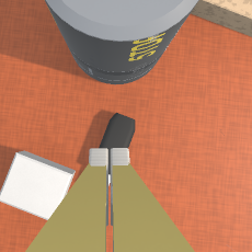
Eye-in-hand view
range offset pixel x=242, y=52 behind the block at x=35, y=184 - 3.2 centimeters
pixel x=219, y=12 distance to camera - 22.1 centimeters
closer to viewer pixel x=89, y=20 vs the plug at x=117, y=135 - pixel x=89, y=20
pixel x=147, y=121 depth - 23.7 centimeters
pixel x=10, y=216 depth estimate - 23.2 centimeters
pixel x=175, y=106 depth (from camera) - 23.8 centimeters
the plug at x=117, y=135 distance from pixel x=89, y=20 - 11.7 centimeters
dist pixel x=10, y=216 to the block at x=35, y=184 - 4.1 centimeters
